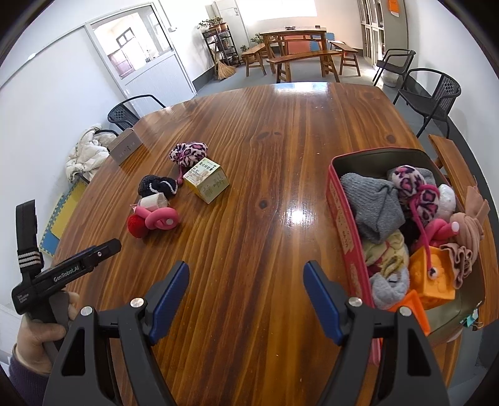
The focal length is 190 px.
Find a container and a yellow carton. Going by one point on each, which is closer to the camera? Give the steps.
Container: pixel (399, 157), depth: about 20.2 cm
Yellow carton: pixel (206, 178), depth: about 27.5 cm
Compare the depths: 20.2 < 27.5
Closer to the camera: container
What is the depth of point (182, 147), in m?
0.358
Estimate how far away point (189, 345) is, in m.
0.190
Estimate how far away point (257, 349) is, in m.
0.173
